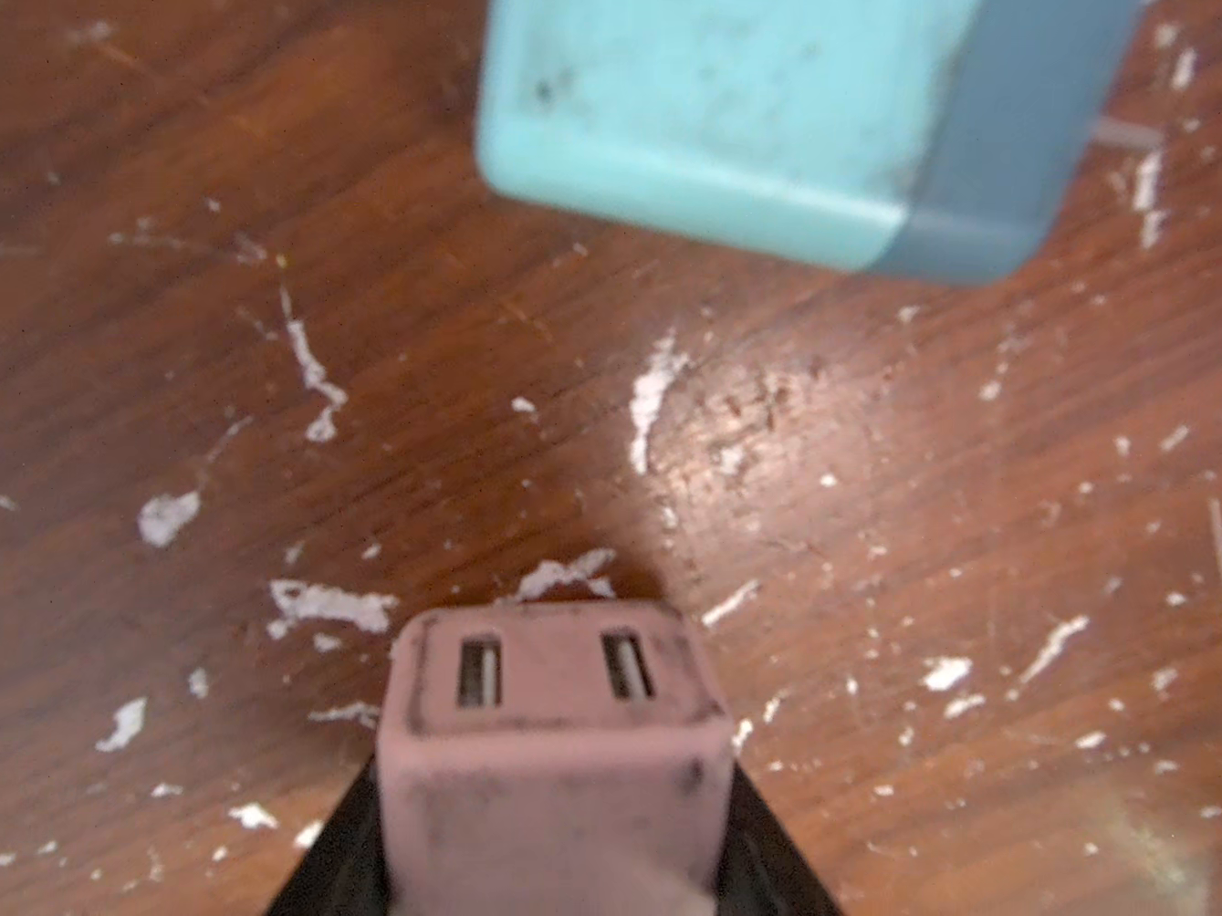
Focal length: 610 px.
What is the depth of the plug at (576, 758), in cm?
6.7
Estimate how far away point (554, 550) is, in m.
0.085
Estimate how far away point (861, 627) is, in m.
0.098
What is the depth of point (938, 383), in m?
0.084
